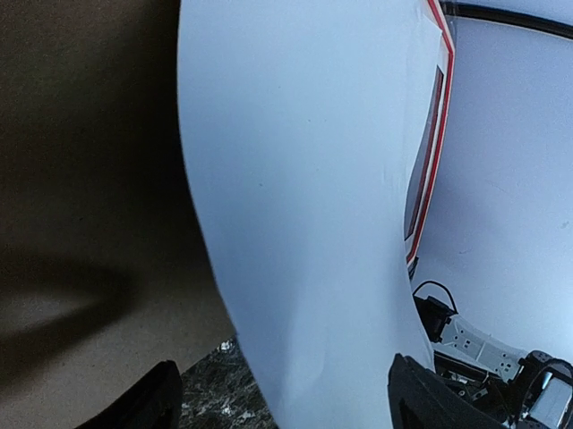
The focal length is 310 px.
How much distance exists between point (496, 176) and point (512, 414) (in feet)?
1.866

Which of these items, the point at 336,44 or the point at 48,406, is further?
the point at 336,44

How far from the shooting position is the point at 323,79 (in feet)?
0.527

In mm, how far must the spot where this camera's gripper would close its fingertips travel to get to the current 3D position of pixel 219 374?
106

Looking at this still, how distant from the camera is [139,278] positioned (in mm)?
109

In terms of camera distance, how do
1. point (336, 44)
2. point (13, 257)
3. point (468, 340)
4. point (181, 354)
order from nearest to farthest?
point (13, 257) < point (181, 354) < point (336, 44) < point (468, 340)

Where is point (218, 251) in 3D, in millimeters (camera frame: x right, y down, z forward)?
(-27, 17, 138)

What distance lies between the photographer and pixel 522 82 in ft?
1.860

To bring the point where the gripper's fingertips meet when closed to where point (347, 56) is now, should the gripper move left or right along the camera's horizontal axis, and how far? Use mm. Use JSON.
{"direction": "right", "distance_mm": 41}

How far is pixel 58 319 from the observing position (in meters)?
0.083

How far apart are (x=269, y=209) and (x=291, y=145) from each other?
35mm

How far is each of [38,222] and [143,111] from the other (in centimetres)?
4.9

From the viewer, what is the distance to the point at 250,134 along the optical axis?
132 millimetres

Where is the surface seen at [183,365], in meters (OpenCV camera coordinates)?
(-0.049, 0.078, 0.140)

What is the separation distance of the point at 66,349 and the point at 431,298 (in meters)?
0.700

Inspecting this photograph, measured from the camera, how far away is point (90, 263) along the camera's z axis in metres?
0.090

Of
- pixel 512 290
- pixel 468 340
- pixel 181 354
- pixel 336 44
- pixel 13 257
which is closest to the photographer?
pixel 13 257

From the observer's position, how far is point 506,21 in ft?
1.768

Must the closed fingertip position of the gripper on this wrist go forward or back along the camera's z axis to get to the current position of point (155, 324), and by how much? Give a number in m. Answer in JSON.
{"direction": "forward", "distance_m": 0.028}

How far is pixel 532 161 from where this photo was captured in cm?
59.3

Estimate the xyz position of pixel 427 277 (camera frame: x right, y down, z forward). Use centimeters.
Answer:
(43.5, 18.3, 81.8)

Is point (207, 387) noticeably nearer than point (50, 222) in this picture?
No

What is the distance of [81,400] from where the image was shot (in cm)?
9.4

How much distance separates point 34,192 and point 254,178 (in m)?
0.094

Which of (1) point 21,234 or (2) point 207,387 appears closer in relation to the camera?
(1) point 21,234

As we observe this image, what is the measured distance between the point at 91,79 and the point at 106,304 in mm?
78

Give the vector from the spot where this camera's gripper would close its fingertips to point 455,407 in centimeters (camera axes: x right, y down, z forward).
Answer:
(4.1, -0.7, -3.6)
